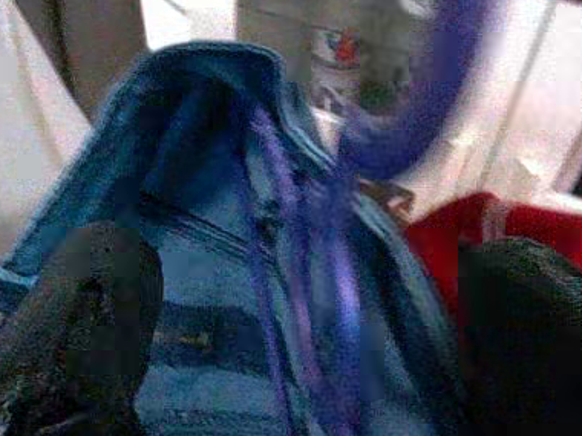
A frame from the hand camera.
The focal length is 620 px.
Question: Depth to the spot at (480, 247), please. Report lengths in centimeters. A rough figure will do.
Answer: 10 centimeters, roughly.

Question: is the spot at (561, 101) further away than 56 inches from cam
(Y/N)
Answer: N

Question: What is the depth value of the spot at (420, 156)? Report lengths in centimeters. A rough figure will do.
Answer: Estimated at 8 centimeters.

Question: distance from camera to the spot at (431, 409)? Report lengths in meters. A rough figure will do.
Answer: Somewhere near 0.10 meters.

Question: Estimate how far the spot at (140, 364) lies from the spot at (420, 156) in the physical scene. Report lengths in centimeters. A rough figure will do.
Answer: ~5 centimeters

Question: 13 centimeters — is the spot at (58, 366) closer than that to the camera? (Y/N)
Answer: Y

